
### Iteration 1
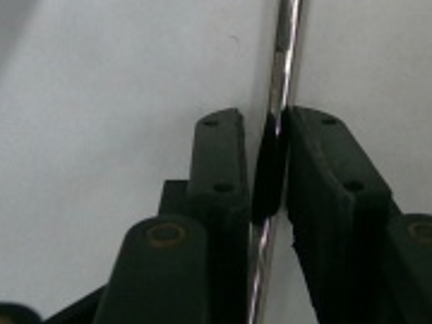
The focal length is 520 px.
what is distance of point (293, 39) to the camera about 107 mm

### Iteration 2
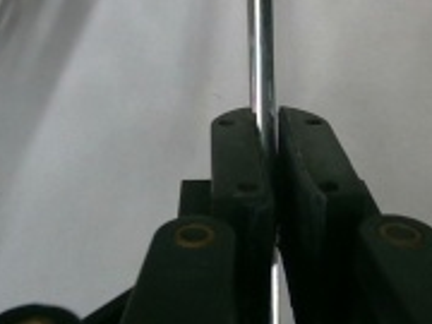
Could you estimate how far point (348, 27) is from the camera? about 134 mm
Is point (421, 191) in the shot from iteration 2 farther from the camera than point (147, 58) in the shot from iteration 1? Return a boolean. true
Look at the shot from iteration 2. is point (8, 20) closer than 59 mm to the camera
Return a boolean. false

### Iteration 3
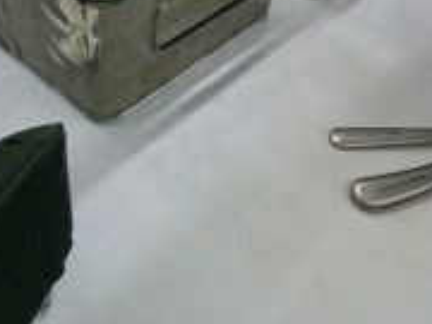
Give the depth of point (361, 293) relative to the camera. about 230 mm
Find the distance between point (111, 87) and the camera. about 251 mm
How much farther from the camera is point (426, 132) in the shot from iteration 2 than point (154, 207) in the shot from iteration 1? 22 mm
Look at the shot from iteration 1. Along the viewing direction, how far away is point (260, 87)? about 109 mm
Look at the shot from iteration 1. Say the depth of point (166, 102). about 109 mm
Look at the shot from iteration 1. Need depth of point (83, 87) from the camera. about 108 mm
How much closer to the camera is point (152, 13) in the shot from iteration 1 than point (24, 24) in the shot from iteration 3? 152 mm
